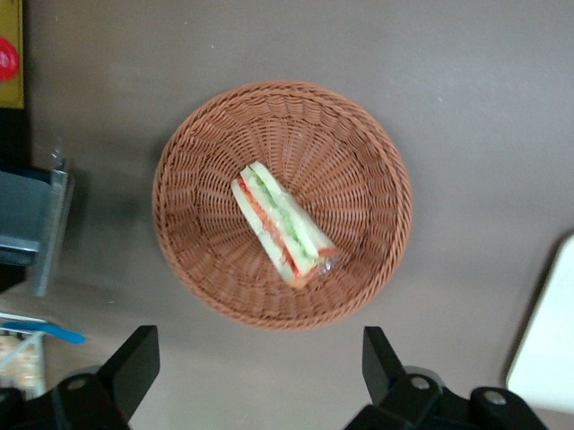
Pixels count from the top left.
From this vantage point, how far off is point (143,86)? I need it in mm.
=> 413 mm
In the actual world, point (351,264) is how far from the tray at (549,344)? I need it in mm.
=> 300 mm
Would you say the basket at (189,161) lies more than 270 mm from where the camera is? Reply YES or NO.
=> YES
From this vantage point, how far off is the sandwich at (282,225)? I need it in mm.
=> 356 mm
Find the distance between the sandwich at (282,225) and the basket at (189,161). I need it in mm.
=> 140 mm
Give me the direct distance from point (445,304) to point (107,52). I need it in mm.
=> 531 mm
